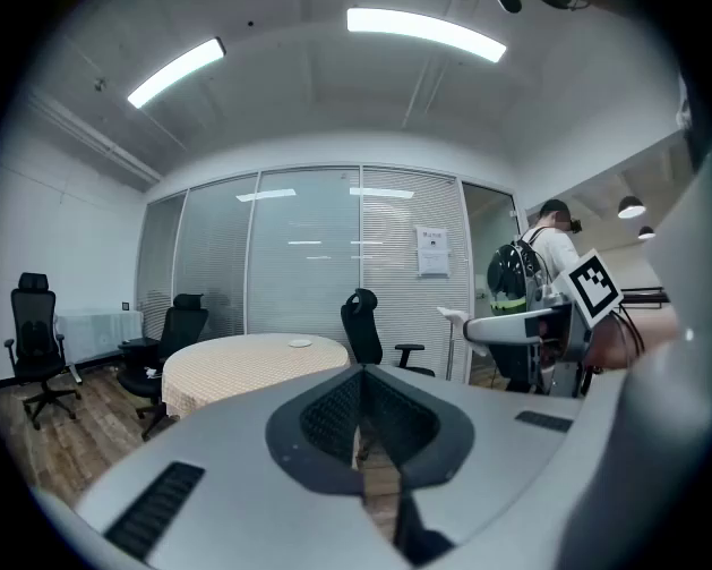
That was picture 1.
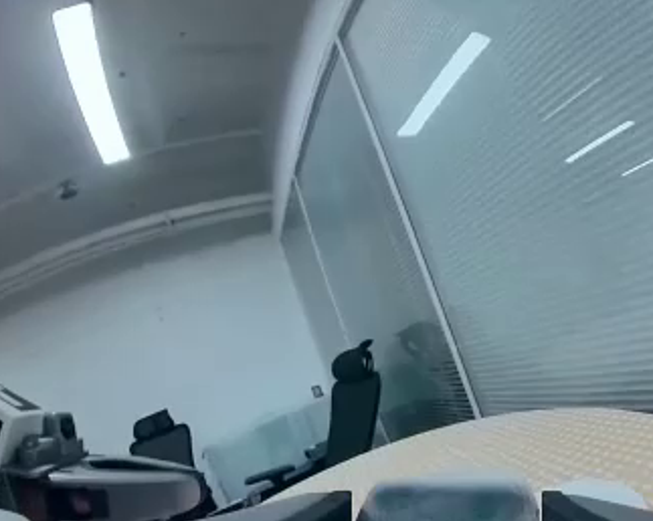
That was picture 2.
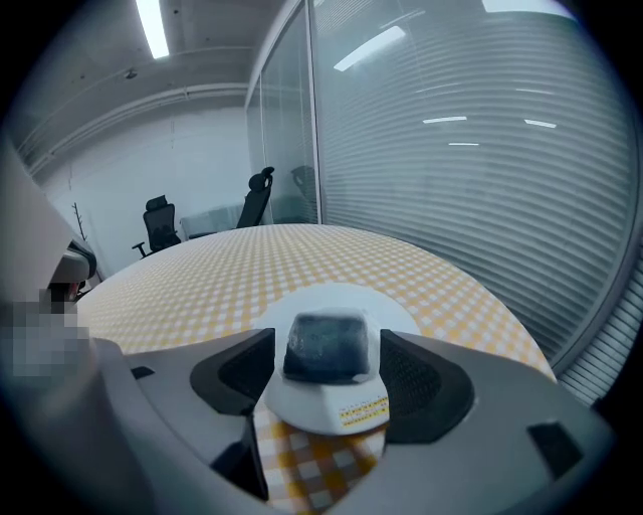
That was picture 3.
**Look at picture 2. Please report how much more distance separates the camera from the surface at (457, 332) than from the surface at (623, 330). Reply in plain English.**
The gap is 0.52 metres.

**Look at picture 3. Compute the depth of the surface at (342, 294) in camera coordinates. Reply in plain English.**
Roughly 0.17 metres from the viewpoint.

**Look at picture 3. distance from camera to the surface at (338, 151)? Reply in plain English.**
That's 0.58 metres.

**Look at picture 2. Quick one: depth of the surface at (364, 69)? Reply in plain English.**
The camera is 1.20 metres from the surface at (364, 69).

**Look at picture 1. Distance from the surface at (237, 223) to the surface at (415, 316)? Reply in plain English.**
I get 1.96 metres.

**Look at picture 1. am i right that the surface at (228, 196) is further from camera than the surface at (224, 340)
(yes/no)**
yes

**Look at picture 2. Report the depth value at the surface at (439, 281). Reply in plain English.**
That's 0.96 metres.

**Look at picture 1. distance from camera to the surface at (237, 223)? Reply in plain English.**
It's 1.47 metres away.

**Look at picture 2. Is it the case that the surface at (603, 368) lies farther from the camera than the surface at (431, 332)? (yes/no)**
no

